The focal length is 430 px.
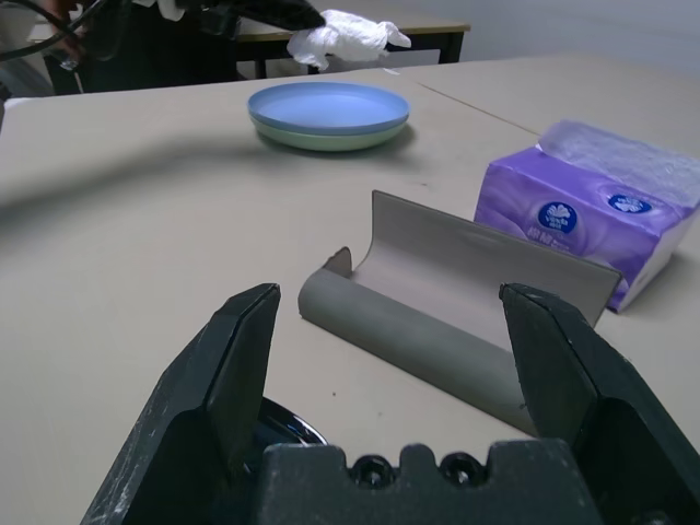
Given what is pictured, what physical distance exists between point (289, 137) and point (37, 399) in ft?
1.079

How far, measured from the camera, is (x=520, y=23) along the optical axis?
157.9cm

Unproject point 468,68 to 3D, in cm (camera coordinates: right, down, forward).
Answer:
(24.9, -39.9, 87.3)

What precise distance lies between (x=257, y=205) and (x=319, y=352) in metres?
0.174

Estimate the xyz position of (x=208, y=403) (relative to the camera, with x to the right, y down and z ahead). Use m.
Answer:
(-0.025, 0.025, 0.079)

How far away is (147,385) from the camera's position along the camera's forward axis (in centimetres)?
21.4

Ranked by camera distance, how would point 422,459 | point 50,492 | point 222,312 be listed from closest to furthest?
point 422,459 → point 222,312 → point 50,492

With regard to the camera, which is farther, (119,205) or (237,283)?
(119,205)

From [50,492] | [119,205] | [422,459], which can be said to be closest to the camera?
[422,459]

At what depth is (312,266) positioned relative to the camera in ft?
0.995

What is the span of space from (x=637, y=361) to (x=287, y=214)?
26.2cm

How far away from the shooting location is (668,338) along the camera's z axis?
0.263 meters

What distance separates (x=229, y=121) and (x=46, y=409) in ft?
1.357

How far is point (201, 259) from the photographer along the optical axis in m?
0.302

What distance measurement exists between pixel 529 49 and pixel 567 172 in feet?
5.097

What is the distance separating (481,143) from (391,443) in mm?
420

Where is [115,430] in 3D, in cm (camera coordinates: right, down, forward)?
(-10.4, 7.5, 19.4)

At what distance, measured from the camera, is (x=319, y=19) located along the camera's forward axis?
1.123 feet

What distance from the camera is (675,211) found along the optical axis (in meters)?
0.260

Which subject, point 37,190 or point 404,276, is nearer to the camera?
point 404,276

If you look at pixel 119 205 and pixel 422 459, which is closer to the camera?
pixel 422 459

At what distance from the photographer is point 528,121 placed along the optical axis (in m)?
0.603

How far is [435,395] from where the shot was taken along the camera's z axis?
8.66 inches
